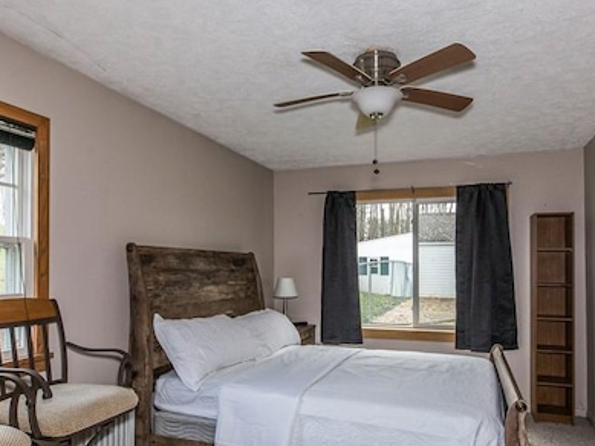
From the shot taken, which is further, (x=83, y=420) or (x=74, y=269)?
(x=74, y=269)

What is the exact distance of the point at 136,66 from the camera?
8.86ft

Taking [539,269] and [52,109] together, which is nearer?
[52,109]

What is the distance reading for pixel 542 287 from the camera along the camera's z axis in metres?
4.14

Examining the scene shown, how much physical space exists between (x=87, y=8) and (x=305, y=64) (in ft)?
3.56

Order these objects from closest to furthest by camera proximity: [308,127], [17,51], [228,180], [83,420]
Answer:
[83,420] < [17,51] < [308,127] < [228,180]

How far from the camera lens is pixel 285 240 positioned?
205 inches

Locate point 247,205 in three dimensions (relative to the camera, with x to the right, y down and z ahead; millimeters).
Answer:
(-518, -170, 4719)

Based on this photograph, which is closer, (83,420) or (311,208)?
(83,420)

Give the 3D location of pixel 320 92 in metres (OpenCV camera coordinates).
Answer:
(0.16, -0.84, 2.99)

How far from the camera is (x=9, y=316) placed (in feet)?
7.08

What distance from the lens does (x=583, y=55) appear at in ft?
7.91

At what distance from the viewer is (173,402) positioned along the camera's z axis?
2753mm

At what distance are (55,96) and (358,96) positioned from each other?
1.72 metres

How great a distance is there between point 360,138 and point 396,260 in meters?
1.53

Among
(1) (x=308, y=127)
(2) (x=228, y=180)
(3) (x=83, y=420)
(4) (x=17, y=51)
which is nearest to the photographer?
(3) (x=83, y=420)

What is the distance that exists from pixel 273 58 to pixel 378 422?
2.03 meters

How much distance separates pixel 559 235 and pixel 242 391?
337 centimetres

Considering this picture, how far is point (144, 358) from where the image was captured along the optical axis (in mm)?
2823

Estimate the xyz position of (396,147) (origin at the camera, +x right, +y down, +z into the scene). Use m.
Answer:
(0.94, -0.70, 4.23)

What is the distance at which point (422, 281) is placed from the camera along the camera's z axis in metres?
4.73

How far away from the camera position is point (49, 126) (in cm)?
261

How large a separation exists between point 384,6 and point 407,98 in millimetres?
528
